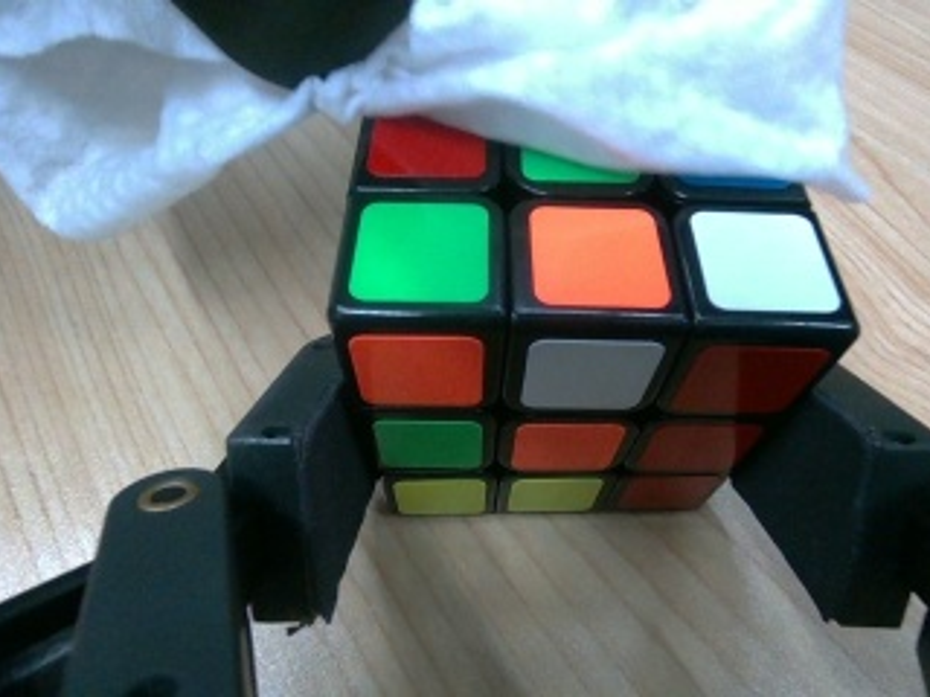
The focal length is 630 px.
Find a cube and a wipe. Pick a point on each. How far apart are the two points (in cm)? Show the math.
Cube: at (588, 335), depth ≈ 6.0 cm
Wipe: at (530, 68), depth ≈ 6.2 cm
Difference across the image ≈ 2.7 cm
Depth difference = 6.2 − 6.0 = 0.2 cm
Straight-line distance = √(difference across the image² + depth difference²) = √(2.7² + 0.2²) = 2.7 cm
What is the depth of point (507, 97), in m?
0.063
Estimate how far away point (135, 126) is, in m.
0.082
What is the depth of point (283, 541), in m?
0.062
